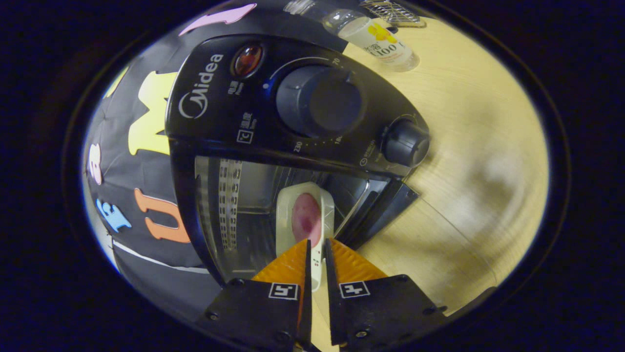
[request] Is pixel 194,175 or is pixel 357,221 the farther one from the camera?
[reply] pixel 357,221
[request] How far back from the lens is the oven @ 273,162, in cm?
[reply] 7.2 centimetres
[request] How much distance lies between pixel 357,221 and the oven @ 273,162, point to point, in cm?
[reply] 12.7 centimetres
[request] Compute the depth of pixel 289,141 in camera coordinates. Report lengths in cm.
[reply] 6.7 centimetres
